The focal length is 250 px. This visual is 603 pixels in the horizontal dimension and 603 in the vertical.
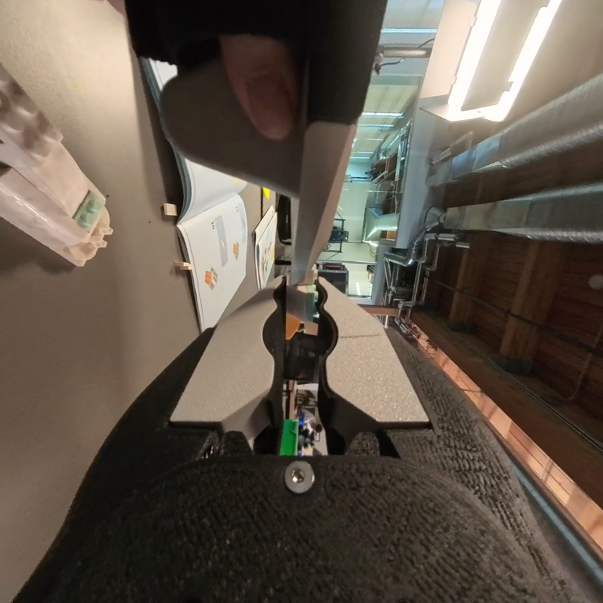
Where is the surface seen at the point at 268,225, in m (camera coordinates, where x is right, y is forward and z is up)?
(-0.071, 0.539, 0.162)

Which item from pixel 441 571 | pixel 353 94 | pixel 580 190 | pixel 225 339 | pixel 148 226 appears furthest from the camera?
pixel 580 190

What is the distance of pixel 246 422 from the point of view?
68mm

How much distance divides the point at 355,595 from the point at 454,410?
4.6cm

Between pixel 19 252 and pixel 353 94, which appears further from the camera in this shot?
pixel 19 252

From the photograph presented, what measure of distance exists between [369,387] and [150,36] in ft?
0.370

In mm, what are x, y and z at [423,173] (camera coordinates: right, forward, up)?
(2235, 4647, 2345)

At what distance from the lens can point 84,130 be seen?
123 mm

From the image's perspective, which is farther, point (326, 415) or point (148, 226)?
point (148, 226)

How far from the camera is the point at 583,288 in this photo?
2.456 meters

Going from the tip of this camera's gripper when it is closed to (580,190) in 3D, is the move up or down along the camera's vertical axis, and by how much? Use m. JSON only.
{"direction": "up", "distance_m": 0.844}

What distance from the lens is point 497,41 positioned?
41.7cm

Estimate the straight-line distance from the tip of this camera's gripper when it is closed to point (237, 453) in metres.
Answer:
0.108

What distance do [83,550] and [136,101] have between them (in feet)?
0.690

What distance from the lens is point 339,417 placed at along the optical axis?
71mm

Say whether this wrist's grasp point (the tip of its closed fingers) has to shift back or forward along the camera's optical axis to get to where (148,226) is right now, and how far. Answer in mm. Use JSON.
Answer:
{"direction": "forward", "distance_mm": 20}

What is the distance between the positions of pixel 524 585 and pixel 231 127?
119 millimetres

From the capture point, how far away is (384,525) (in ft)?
0.144

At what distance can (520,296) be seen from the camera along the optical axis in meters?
2.834

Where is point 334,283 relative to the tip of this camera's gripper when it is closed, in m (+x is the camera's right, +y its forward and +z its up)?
(0.295, 2.099, 0.144)

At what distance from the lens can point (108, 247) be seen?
5.56 inches

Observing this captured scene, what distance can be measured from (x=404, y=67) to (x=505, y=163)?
2841 millimetres

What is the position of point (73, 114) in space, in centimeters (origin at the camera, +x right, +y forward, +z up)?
(-10.5, 11.7, 8.6)

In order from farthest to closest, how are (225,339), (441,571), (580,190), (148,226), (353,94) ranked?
(580,190), (148,226), (225,339), (353,94), (441,571)

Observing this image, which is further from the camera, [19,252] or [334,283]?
[334,283]

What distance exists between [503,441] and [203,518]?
3383 mm

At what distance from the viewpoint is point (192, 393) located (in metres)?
0.071
